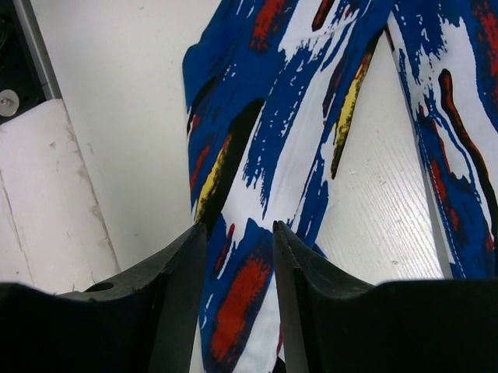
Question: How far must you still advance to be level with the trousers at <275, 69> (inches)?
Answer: 7.2in along the approach axis.

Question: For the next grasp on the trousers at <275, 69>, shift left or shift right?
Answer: I'm going with right.

